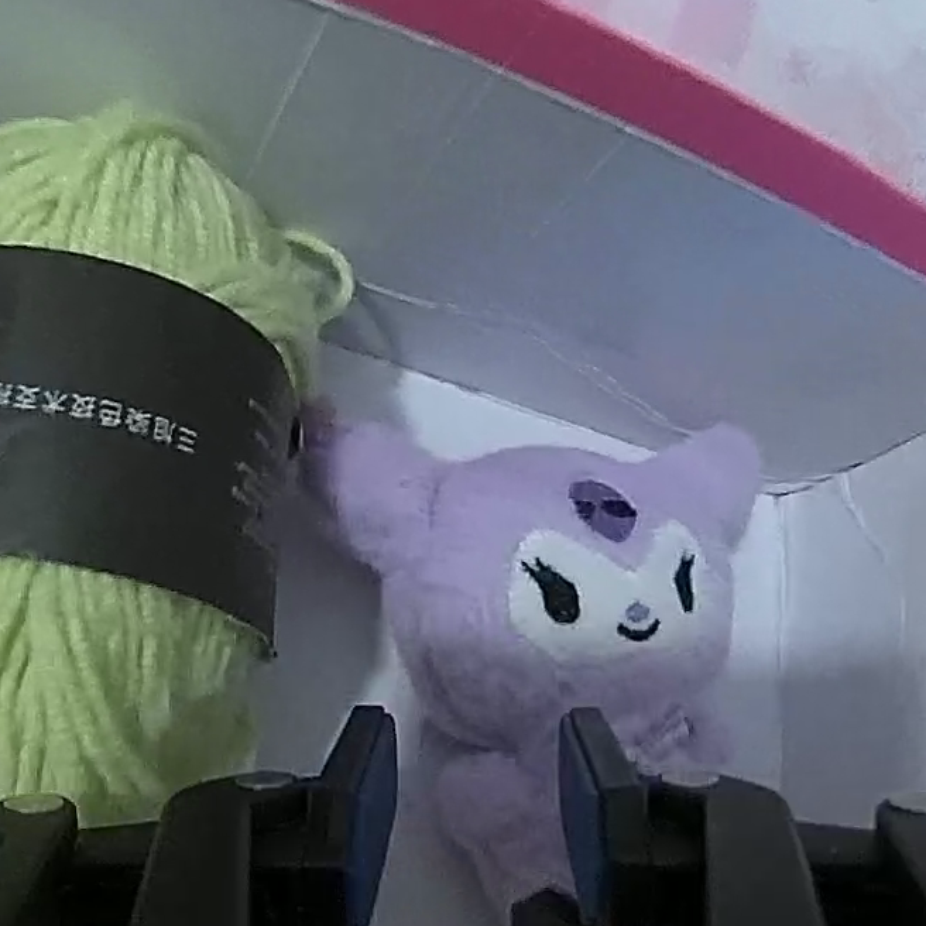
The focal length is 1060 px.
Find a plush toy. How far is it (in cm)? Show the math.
Location: (541, 580)
Endpoints: (525, 896), (535, 448)
Span in pixels = √((535 - 525)² + (896 - 448)²) = 448 px
Real span ≈ 8.5 cm
Distance from the camera = focal length × real span / span in pixels = 1060 × 8.5 / 448 = 20.1 cm
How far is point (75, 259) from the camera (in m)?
0.135
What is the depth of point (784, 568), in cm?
26.3
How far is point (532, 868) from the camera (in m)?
0.182
